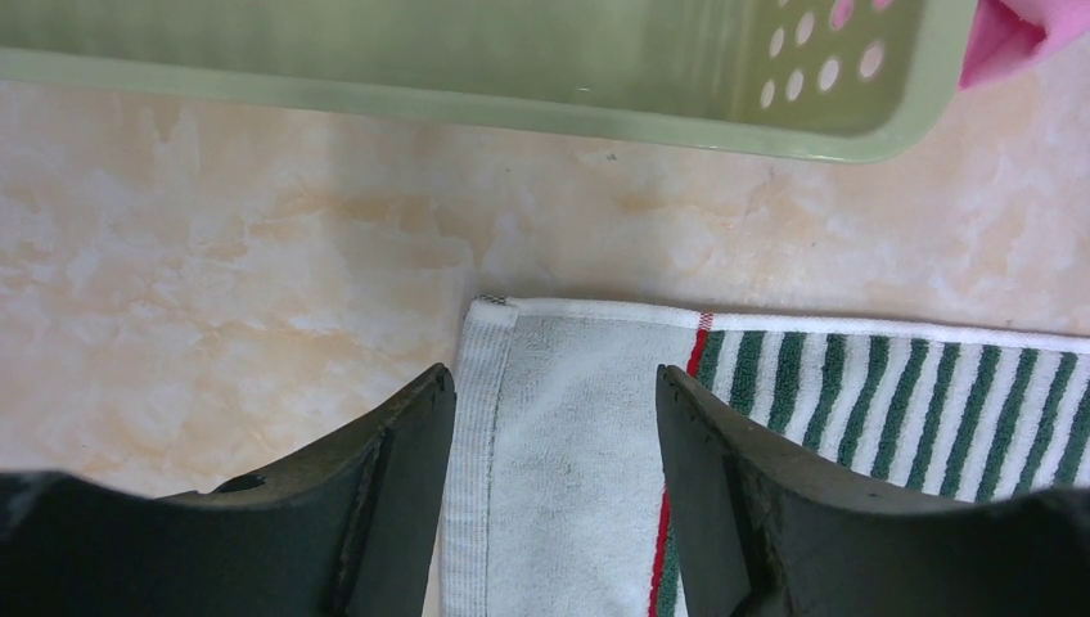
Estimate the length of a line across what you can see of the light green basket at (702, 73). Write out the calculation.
Actual span ≈ 17.9 cm
Edges: (34, 80), (956, 80)
Span in the image = 956 - 34 = 922 px
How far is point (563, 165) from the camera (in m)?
0.193
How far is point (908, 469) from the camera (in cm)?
22.5
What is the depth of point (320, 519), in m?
0.064
